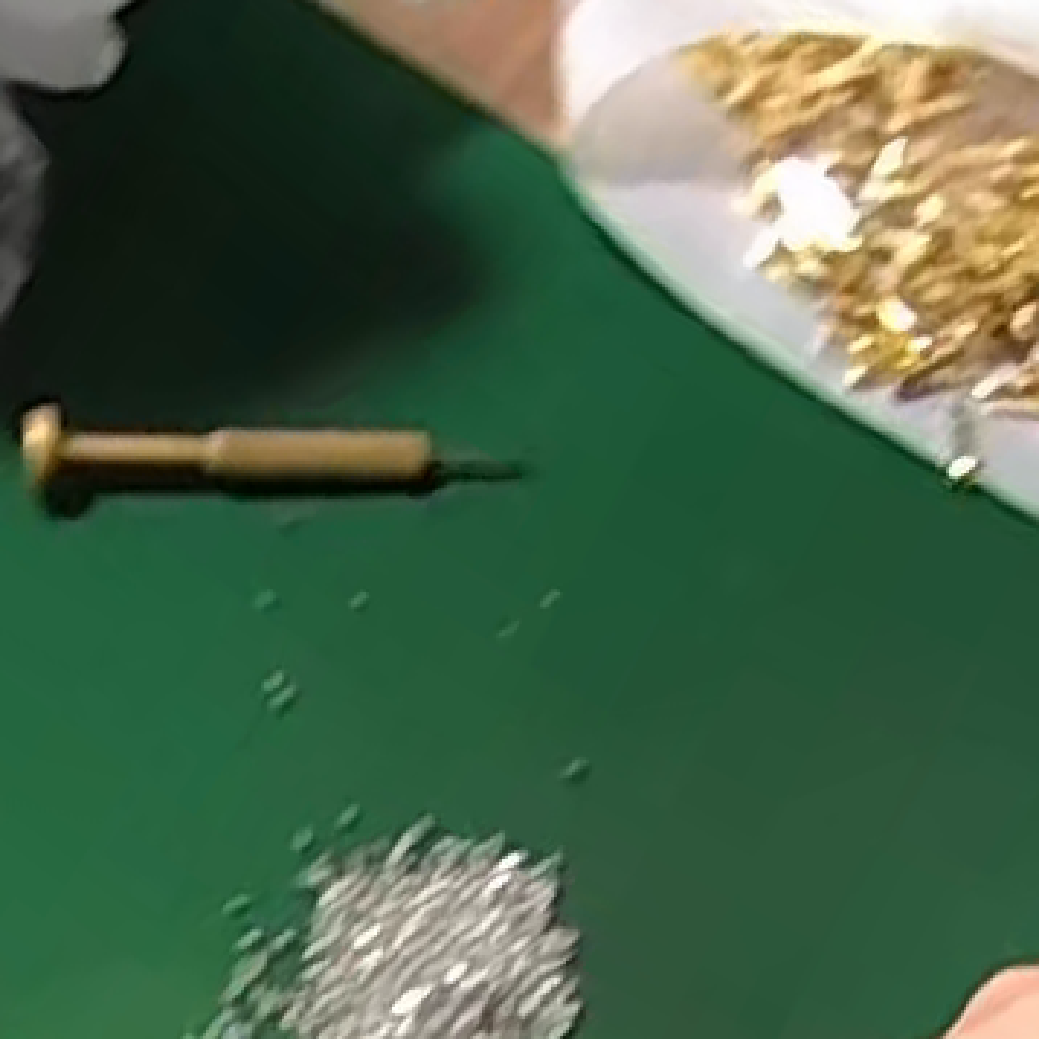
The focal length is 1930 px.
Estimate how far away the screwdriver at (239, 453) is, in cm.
35.6
